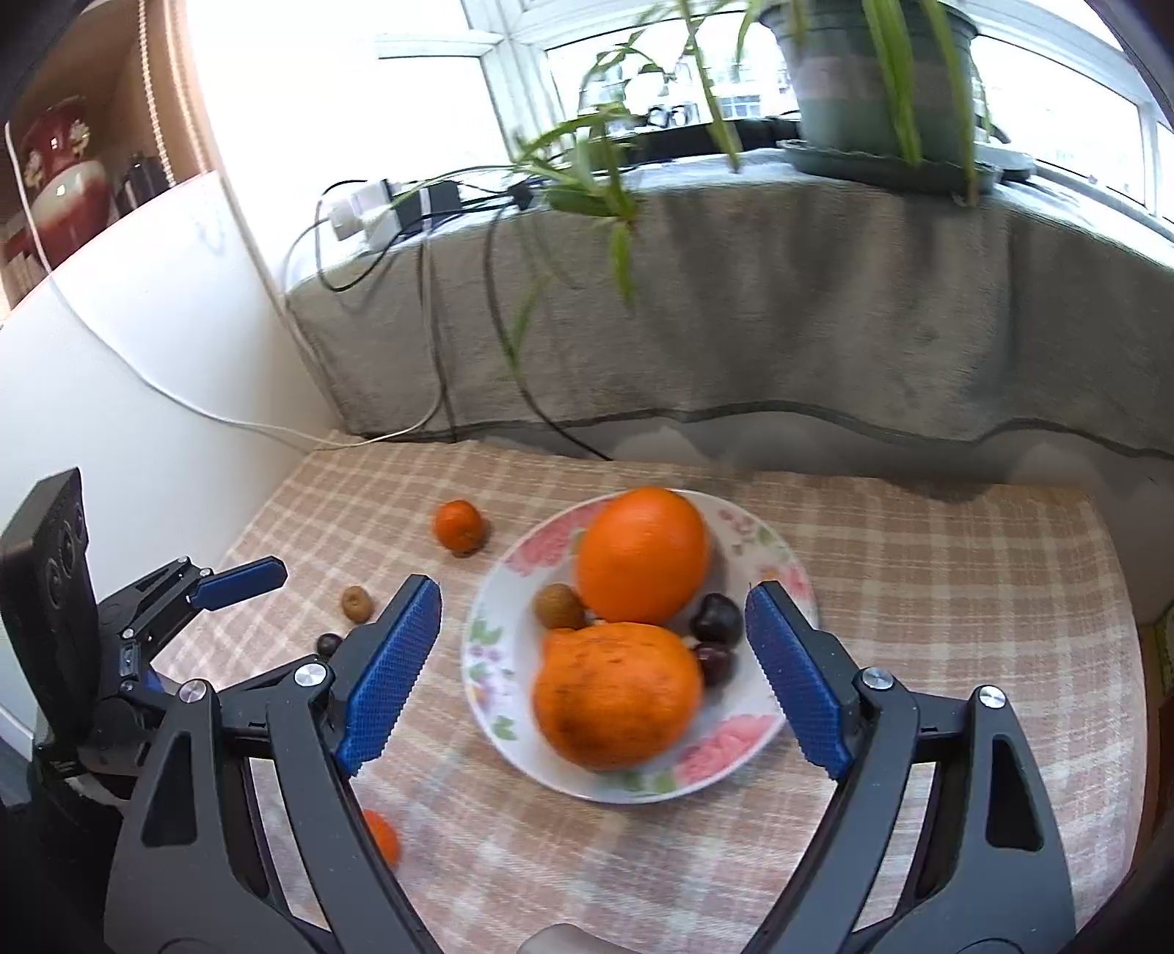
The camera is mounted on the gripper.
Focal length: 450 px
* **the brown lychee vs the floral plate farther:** the brown lychee
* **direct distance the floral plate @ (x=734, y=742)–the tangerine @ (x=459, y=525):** 22.4 cm
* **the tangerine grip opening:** 4.4 cm
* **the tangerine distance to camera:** 30.4 cm
